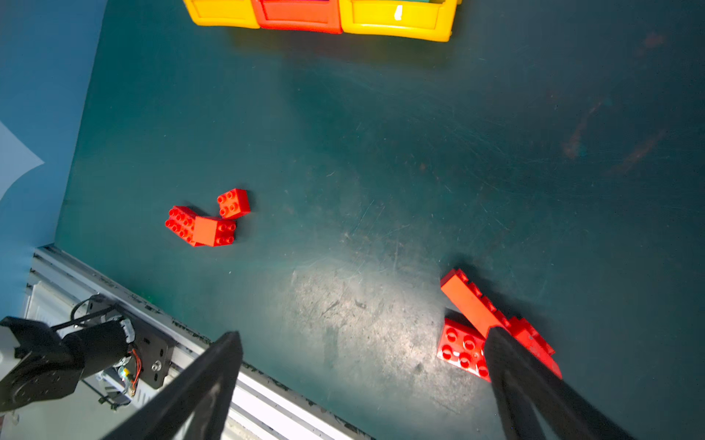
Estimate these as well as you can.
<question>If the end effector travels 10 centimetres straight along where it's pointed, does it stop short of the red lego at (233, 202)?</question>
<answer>yes</answer>
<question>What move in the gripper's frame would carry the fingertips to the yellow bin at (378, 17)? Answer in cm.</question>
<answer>right by 3.1 centimetres, up by 13.6 centimetres and forward by 25.4 centimetres</answer>
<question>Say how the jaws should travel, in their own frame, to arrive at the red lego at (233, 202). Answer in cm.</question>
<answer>left by 15.3 centimetres, down by 5.6 centimetres and forward by 23.3 centimetres</answer>
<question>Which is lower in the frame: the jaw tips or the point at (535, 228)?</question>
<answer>the jaw tips</answer>
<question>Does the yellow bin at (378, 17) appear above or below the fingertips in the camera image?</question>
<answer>above</answer>
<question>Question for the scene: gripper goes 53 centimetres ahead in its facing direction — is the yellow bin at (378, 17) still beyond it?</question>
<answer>no</answer>
